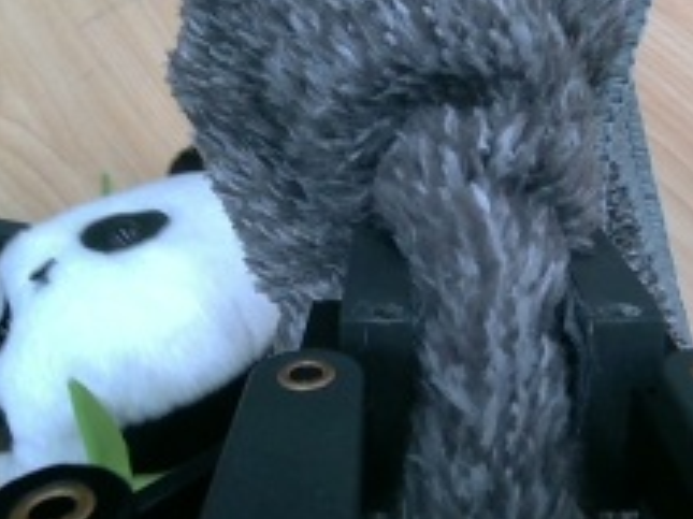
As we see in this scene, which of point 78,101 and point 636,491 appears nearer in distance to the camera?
point 636,491

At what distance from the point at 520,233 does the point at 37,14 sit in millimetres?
419

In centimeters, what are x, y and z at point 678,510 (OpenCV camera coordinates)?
(3.0, 2.3, 6.2)

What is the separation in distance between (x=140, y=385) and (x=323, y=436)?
157 millimetres

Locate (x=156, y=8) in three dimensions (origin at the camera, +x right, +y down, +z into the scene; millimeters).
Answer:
(-107, -144, 404)

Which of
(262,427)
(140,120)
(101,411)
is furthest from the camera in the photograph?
(140,120)

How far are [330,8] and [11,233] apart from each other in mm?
214

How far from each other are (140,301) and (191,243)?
25mm

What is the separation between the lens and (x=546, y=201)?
8.2 centimetres

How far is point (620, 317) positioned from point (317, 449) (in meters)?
0.035

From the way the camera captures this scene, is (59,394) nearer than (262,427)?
No

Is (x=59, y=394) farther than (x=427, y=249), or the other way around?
(x=59, y=394)

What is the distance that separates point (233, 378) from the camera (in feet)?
0.707

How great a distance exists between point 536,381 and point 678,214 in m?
0.261

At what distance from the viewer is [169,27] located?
15.59 inches

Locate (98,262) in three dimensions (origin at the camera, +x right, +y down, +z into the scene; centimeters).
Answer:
(-7.5, 0.1, 22.3)

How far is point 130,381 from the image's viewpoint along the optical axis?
208mm

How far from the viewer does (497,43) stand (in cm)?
8.2

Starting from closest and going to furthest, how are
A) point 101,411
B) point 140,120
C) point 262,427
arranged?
1. point 262,427
2. point 101,411
3. point 140,120

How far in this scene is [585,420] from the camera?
0.074m

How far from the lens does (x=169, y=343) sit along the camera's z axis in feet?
0.687

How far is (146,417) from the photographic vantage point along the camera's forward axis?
208 millimetres

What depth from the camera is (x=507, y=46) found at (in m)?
0.081
